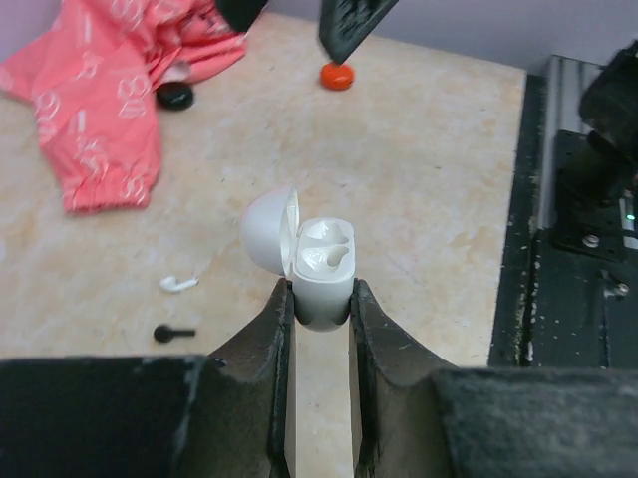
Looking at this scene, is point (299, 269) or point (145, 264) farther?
point (145, 264)

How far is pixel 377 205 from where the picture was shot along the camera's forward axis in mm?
420

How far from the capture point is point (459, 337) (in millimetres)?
334

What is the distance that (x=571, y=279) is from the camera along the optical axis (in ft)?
1.21

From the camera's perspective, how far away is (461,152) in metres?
0.48

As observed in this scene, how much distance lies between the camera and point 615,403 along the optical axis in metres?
0.03

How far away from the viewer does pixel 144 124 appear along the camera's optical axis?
0.44m

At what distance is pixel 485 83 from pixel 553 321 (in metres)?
0.38

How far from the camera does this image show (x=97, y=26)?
1.631ft

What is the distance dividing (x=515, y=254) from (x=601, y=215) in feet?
0.36

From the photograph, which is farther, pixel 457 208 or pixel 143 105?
pixel 143 105

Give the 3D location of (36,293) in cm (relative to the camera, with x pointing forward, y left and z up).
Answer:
(34.1, 25.5, -4.7)

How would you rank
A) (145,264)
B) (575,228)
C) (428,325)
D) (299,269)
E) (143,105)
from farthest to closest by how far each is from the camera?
(143,105) > (575,228) > (145,264) > (428,325) > (299,269)

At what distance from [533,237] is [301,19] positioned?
1.744 feet

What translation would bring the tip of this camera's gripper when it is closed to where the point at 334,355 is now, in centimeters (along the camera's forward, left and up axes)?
(17.1, -0.8, -7.6)

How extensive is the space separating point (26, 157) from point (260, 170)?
27.0cm

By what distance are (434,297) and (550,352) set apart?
105mm

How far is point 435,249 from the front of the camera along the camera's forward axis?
0.39 m

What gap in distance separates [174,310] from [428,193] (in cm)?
28.7

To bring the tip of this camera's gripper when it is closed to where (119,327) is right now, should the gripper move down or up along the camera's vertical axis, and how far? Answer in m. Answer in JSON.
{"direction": "down", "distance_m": 0.055}

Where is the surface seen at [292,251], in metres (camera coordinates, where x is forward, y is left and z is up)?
(0.131, 0.011, -0.004)

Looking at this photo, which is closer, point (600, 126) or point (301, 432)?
point (301, 432)

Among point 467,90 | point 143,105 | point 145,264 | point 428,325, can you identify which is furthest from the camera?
point 467,90

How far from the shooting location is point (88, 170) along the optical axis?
395mm

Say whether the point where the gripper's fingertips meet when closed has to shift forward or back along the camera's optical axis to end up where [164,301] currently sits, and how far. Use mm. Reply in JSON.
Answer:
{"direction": "forward", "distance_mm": 193}

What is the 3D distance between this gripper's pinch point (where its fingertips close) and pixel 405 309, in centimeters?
21.5

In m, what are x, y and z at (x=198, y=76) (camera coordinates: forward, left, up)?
(0.542, 0.175, 0.229)
